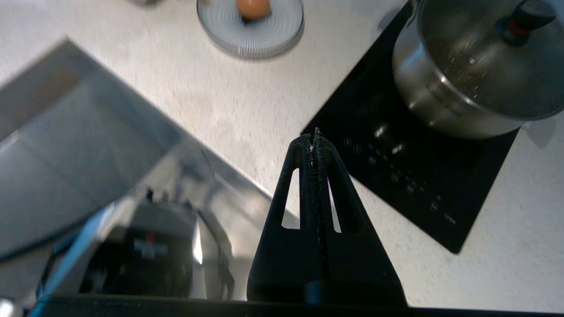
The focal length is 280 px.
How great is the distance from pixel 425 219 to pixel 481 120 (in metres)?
0.161

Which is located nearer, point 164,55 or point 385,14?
point 164,55

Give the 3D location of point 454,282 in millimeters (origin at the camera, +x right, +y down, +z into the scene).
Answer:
(254, 181, 412)

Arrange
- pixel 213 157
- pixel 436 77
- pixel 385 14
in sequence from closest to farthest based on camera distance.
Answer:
pixel 436 77
pixel 213 157
pixel 385 14

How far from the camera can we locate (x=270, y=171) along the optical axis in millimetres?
427

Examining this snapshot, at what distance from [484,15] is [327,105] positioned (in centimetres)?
24.4

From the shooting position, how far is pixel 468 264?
42.3cm

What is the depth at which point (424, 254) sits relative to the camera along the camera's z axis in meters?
0.417

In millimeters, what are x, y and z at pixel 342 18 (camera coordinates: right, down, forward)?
(112, -264, 522)

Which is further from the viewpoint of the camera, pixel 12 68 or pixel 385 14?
pixel 385 14

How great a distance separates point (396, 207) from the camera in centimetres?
42.5

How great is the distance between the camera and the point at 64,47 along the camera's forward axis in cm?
43.5

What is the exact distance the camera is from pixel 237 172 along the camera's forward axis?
421 millimetres

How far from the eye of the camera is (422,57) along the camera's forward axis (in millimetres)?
359

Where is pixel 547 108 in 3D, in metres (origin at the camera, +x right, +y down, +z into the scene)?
(0.342, -0.067, 0.359)

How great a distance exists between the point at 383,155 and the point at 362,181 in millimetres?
58

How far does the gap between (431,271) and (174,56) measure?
511 mm

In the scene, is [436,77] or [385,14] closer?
[436,77]

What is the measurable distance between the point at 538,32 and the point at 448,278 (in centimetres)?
36.7

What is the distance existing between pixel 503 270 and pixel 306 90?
41.8cm

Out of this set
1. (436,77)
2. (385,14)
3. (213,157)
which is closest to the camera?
(436,77)

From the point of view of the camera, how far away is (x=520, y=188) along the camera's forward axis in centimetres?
47.4

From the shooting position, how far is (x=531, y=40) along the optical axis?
1.237 ft
